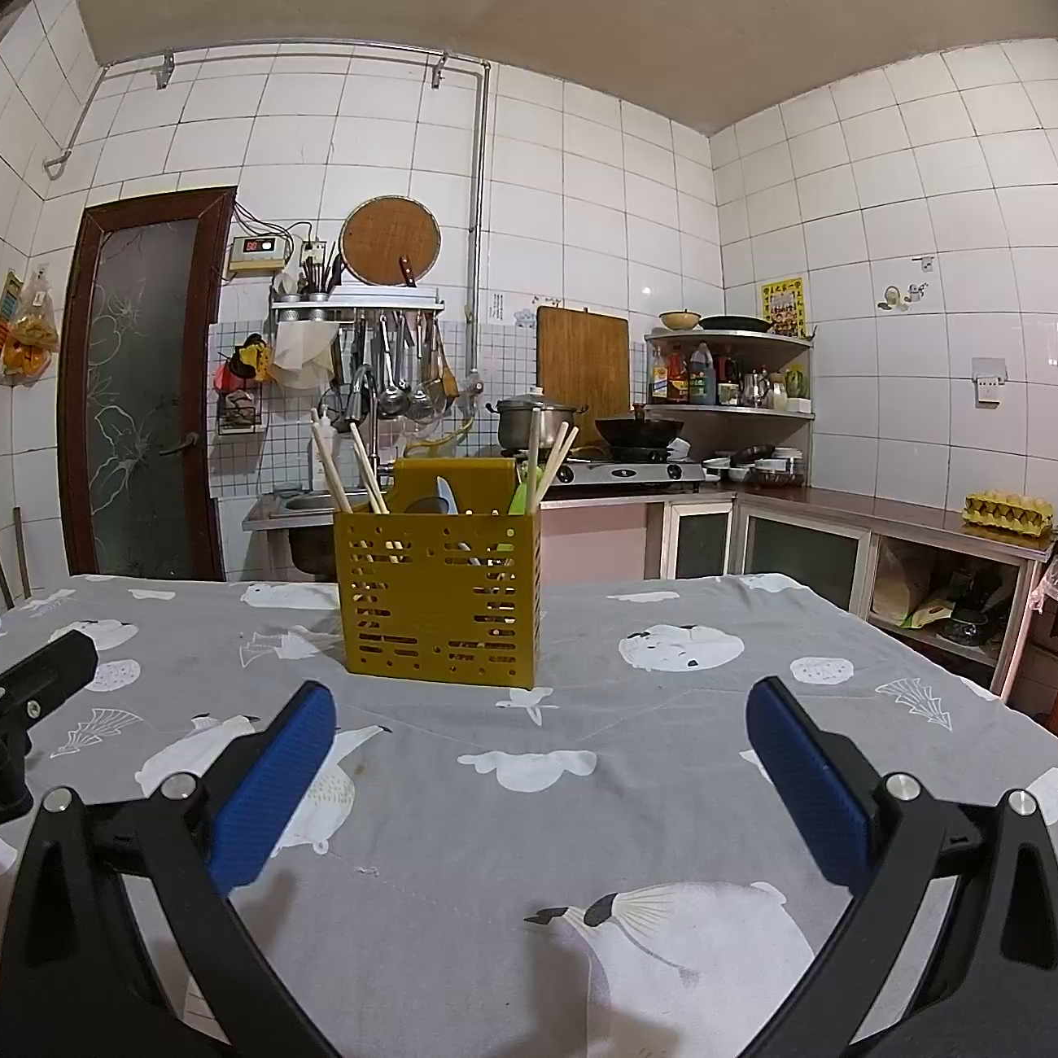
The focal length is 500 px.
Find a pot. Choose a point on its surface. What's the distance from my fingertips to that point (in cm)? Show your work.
Where the fingertips would meet: pixel (542, 672), depth ~ 12.9 cm
Pot: pixel (624, 431), depth ~ 164.5 cm
Forward = object depth - fingertip depth = 164.5 - 12.9 = 151.6 cm
Right of the fingertips ~ 28.8 cm
Down from the fingertips ~ -38.0 cm
Distance = sqrt(forward**2 + right**2 + down**2) = sqrt(151.6**2 + 28.8**2 + (-38.0)**2) = 158.9 cm
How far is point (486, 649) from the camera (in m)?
0.359
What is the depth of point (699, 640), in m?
0.428
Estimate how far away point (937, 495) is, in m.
1.405
